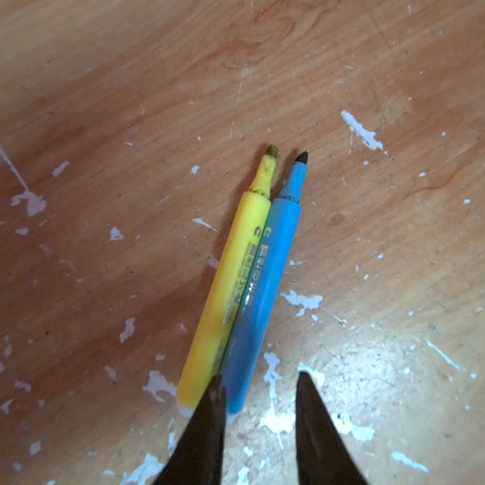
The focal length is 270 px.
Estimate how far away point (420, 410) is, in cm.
13.6
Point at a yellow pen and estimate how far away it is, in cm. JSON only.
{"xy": [230, 285], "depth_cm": 12.6}
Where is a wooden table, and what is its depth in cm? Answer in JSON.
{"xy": [29, 105], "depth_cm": 14.3}
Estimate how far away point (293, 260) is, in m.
0.141
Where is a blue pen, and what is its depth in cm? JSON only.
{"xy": [264, 277], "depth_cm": 12.6}
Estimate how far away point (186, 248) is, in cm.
13.9
